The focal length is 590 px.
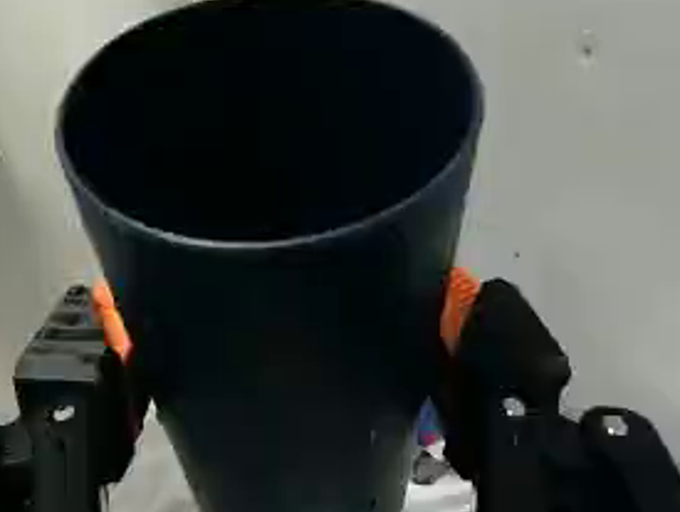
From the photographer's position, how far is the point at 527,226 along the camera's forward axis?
313 mm

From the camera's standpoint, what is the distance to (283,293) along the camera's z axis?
8.2 centimetres

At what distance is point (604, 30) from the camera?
0.210 m

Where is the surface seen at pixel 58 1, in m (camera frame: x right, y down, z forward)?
(-0.201, -0.179, 0.381)

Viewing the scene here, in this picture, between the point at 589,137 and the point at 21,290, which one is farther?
the point at 21,290

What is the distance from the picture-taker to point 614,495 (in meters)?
0.123

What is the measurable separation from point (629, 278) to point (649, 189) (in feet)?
0.183

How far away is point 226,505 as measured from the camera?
133 mm

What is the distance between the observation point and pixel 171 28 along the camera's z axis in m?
0.109

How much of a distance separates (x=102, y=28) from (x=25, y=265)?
0.606 ft

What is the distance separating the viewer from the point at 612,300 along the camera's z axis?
0.306m

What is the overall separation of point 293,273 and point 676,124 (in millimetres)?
194

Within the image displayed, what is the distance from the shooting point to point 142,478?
484mm

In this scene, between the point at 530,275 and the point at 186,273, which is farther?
the point at 530,275

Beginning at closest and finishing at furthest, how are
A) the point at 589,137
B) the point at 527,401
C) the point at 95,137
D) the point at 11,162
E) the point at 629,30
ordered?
the point at 95,137, the point at 527,401, the point at 629,30, the point at 589,137, the point at 11,162

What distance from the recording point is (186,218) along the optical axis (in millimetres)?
133

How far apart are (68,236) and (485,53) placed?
0.334 meters

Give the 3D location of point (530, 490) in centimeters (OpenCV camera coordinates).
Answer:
(3.3, 4.1, 11.8)

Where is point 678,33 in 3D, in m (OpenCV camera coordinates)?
(0.110, -0.073, 0.194)

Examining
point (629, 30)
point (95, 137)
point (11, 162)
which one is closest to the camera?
point (95, 137)

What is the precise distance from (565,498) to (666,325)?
0.194 metres

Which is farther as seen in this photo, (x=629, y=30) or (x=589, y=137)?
(x=589, y=137)

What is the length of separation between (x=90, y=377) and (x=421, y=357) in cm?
6.6
